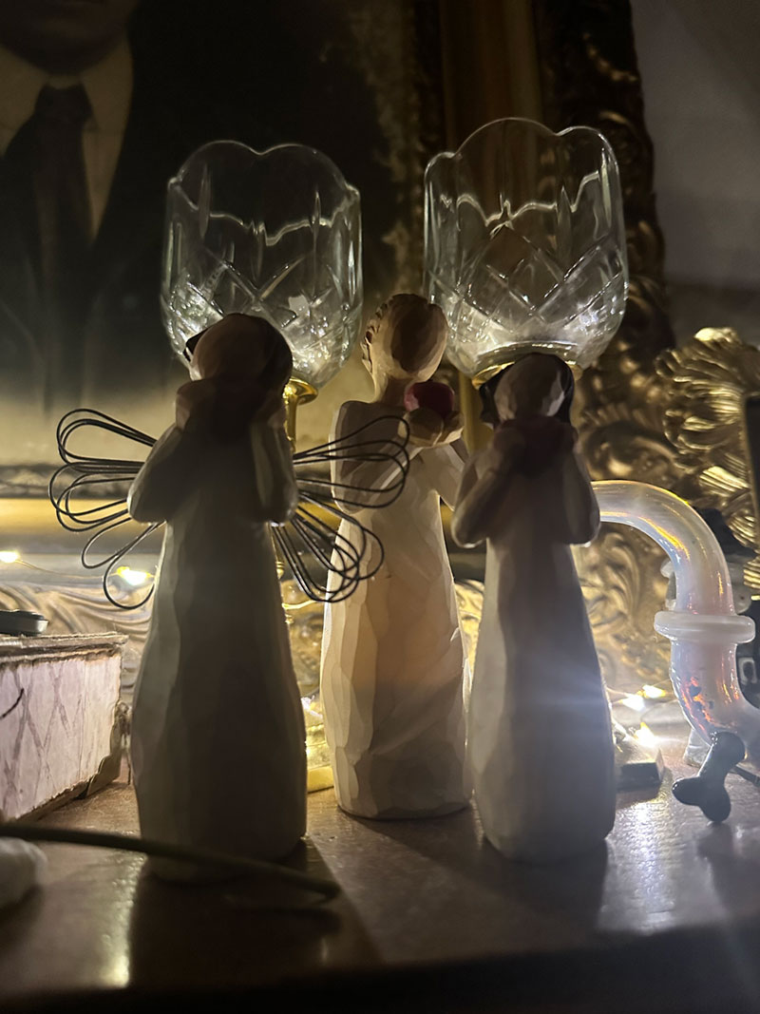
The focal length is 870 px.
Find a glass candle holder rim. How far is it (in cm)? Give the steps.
Location: (524, 123)
Edge pixels: (428, 162), (598, 131)
Apparent size = sqrt((598 - 428)^2 + (162 - 131)^2) = 173 px
Physical size: about 5.9 cm
Depth = focal length * physical size / apparent size = 870 * 5.9 / 173 = 29.7 cm
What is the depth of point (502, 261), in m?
0.276
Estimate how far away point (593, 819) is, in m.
0.189
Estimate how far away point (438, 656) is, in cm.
22.8
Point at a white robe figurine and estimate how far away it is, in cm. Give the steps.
Location: (222, 615)
Edge pixels: (206, 874), (226, 318)
Apparent size = sqrt((226 - 206)^2 + (874 - 318)^2) = 556 px
Physical size: about 12.2 cm
Depth = focal length * physical size / apparent size = 870 * 12.2 / 556 = 19.1 cm
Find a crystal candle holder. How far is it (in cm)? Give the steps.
Location: (526, 245)
Edge pixels: (526, 120), (526, 351)
Apparent size = 351 - 120 = 231 px
Physical size: about 7.4 cm
Depth = focal length * physical size / apparent size = 870 * 7.4 / 231 = 27.9 cm
